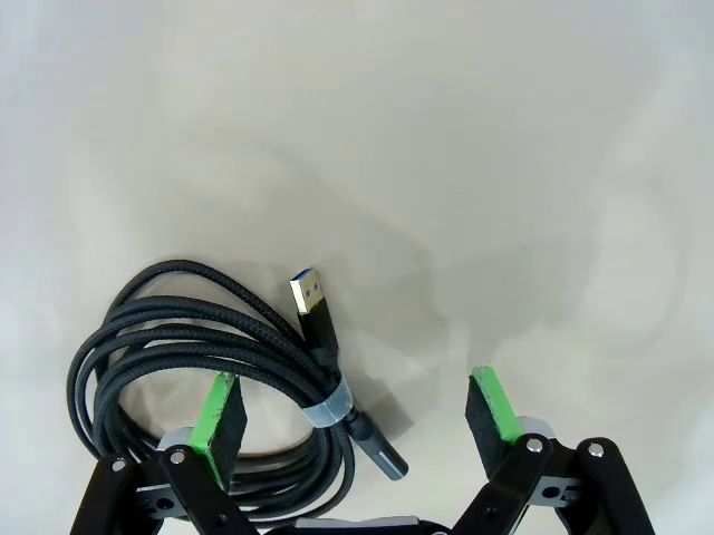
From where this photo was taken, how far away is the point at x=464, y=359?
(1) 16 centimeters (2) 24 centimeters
(1)

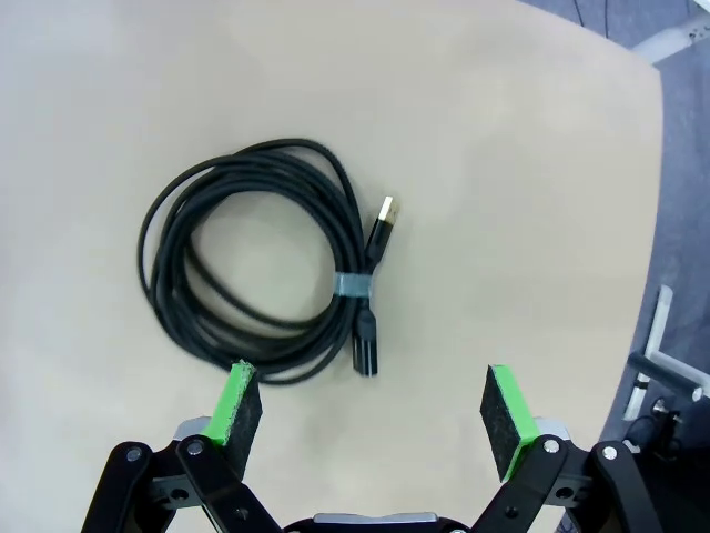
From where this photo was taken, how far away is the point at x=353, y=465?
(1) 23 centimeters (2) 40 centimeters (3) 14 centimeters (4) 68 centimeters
(1)

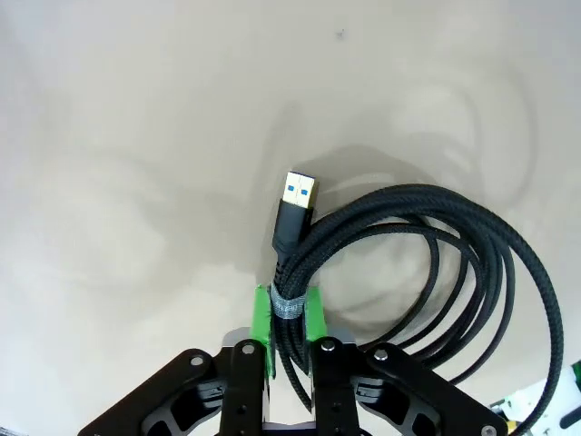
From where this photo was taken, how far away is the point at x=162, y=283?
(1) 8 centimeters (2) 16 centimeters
(2)

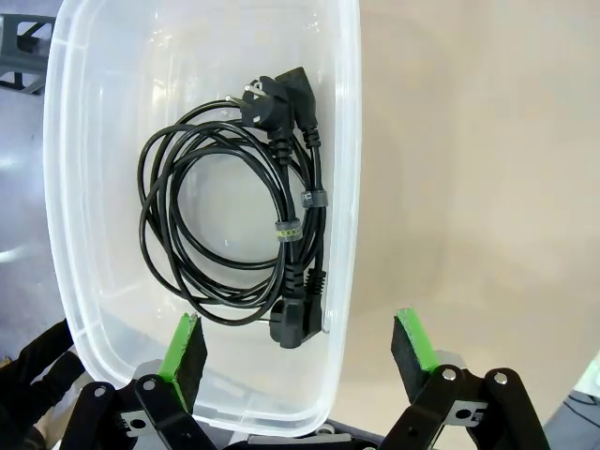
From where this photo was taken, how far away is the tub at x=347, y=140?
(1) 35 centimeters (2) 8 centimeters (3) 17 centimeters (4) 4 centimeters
(3)

